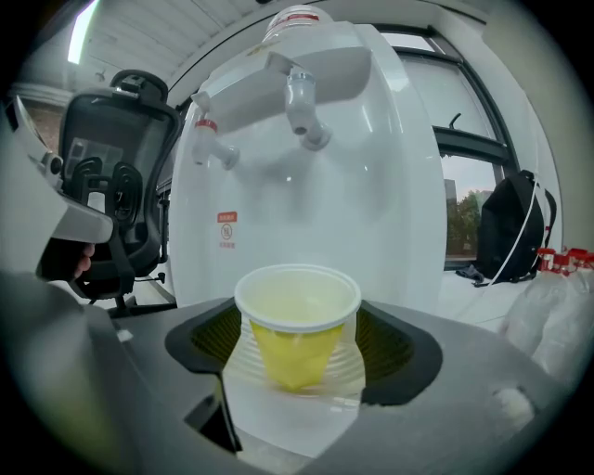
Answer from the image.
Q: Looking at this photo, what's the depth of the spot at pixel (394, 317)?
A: Somewhere near 5.0 centimeters.
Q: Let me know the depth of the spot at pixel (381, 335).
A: It's about 5.0 centimeters away.
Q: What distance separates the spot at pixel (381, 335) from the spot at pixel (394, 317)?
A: The distance is about 1.0 centimeters.
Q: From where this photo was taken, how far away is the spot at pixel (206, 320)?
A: It's about 4.9 centimeters away.
